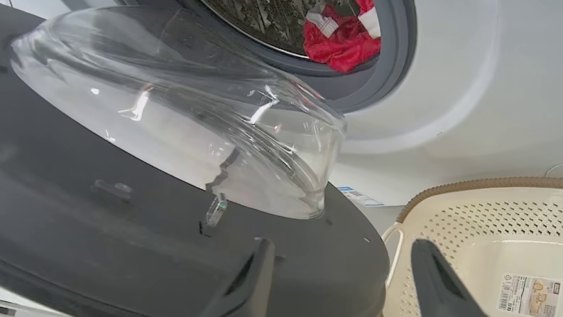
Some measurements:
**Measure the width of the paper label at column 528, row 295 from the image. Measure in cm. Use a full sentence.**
The paper label at column 528, row 295 measures 5.5 cm across.

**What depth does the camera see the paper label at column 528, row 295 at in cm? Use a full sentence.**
The camera sees the paper label at column 528, row 295 at a depth of 50.2 cm.

